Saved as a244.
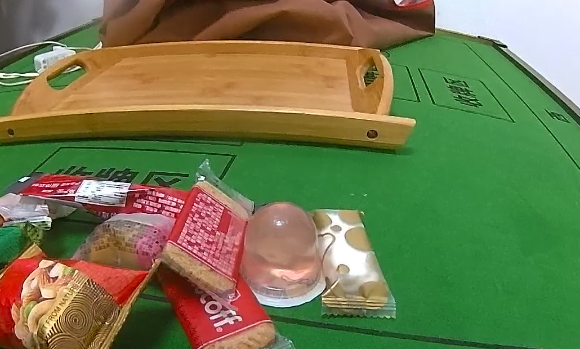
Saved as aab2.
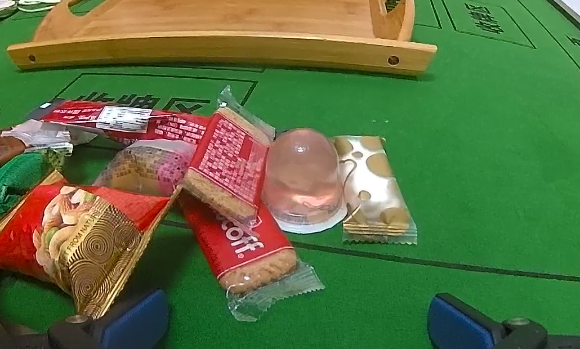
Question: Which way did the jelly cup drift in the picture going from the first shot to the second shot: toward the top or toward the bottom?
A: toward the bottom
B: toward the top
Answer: B: toward the top

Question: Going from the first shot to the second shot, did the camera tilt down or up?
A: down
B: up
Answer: A: down

